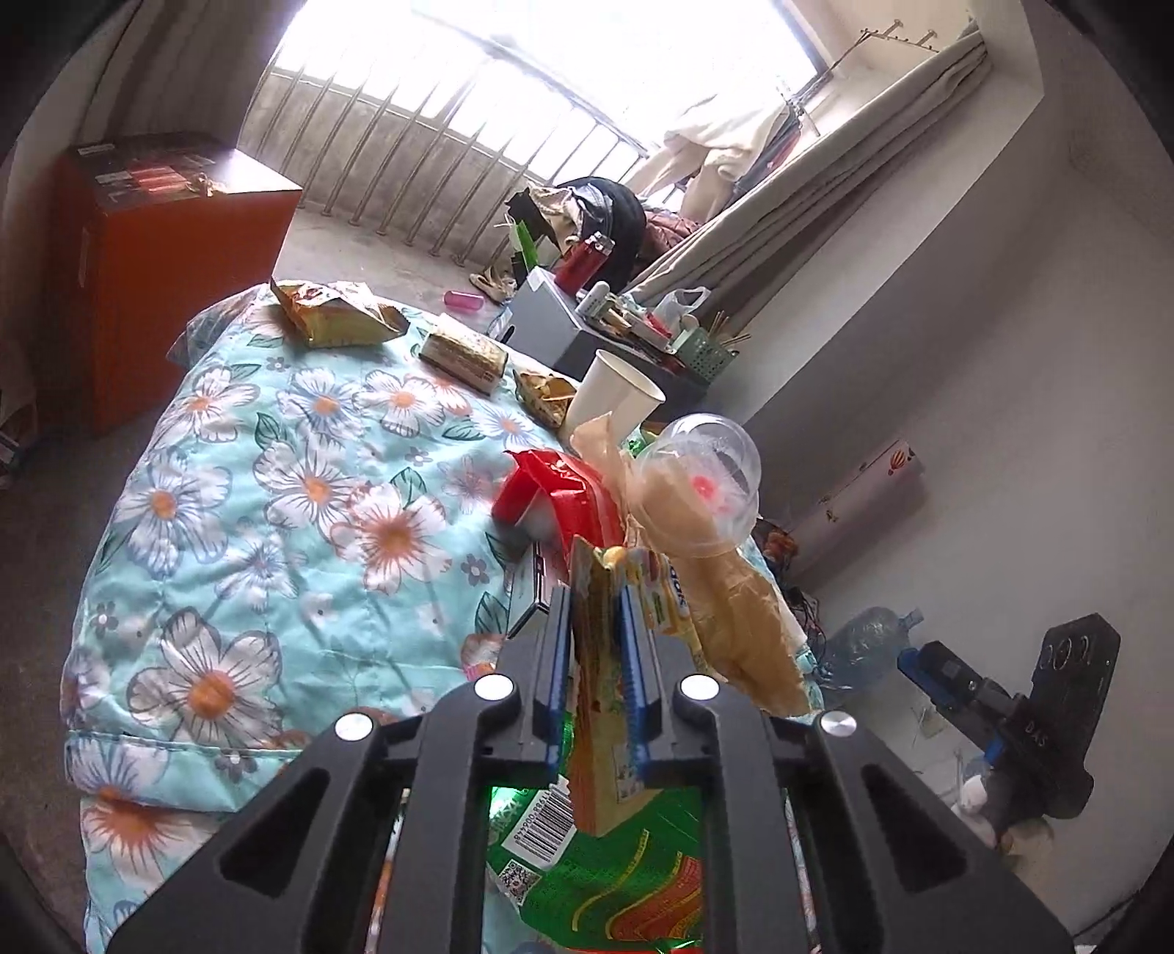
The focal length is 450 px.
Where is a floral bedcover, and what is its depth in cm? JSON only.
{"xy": [299, 558], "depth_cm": 18.0}
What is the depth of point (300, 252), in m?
1.23
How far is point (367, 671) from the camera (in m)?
0.17
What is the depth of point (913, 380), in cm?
146.8
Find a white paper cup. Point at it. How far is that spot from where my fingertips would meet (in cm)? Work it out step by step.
Where the fingertips would meet: at (587, 613), depth: about 13.1 cm
White paper cup: at (613, 385), depth: about 36.6 cm
Ahead = object depth - fingertip depth = 36.6 - 13.1 = 23.5 cm
Right of the fingertips: about 2.1 cm
Down from the fingertips: about -12.5 cm
Straight-line distance = sqrt(ahead^2 + right^2 + down^2) = sqrt(23.5^2 + 2.1^2 + (-12.5)^2) = 26.7 cm
